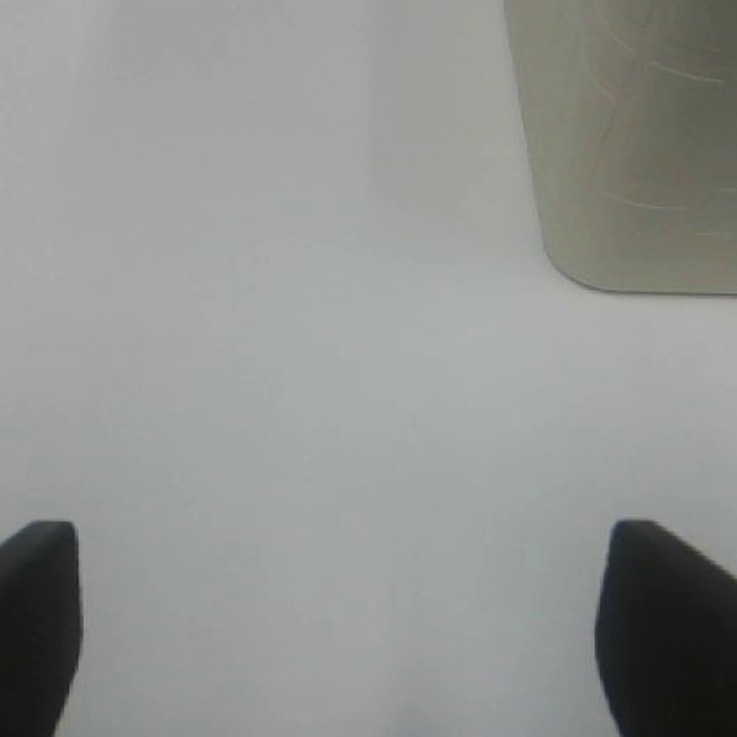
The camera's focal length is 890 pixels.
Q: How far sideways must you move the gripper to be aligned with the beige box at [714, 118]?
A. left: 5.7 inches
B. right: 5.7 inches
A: B
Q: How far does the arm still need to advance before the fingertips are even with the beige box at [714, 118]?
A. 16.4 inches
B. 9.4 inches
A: B
